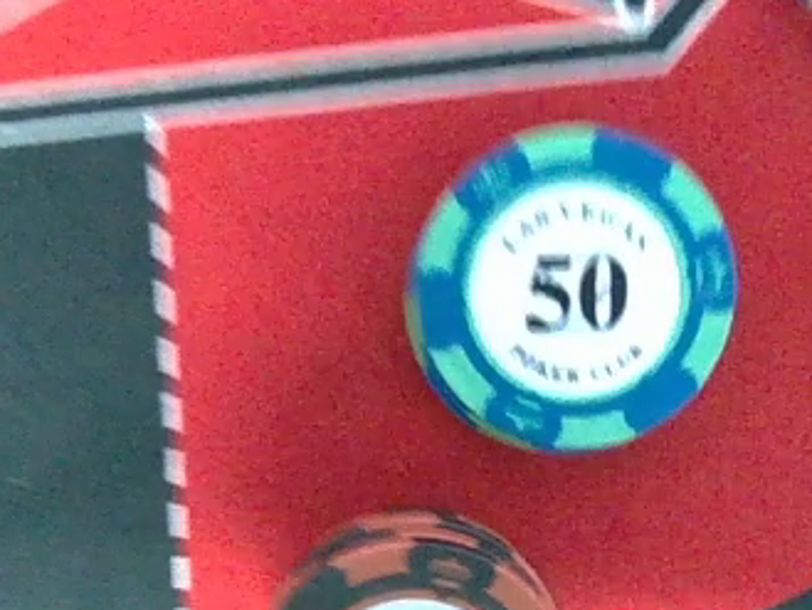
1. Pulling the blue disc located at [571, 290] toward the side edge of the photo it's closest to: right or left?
right
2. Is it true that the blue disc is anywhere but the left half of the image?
yes
